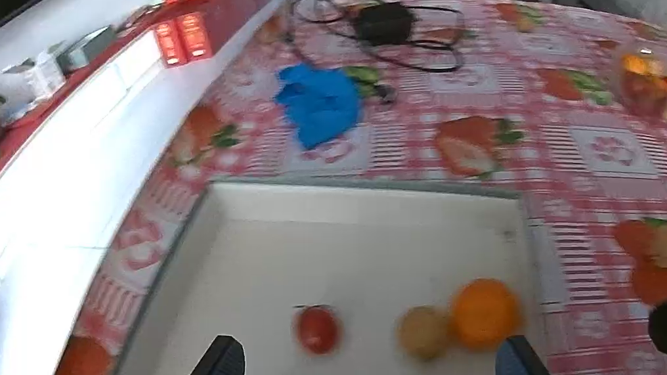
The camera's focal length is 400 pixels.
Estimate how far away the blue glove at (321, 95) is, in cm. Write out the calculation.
True size ≈ 6.8 cm
Edge pixels: (286, 116), (351, 79)
Apparent size = √((351 − 286)² + (116 − 79)²) = 75 px
Distance = focal length × true size ÷ apparent size = 400 × 6.8 ÷ 75 = 36.3 cm
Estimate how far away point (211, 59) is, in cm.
191.0
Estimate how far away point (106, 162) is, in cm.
135.6
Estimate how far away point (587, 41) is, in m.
0.468
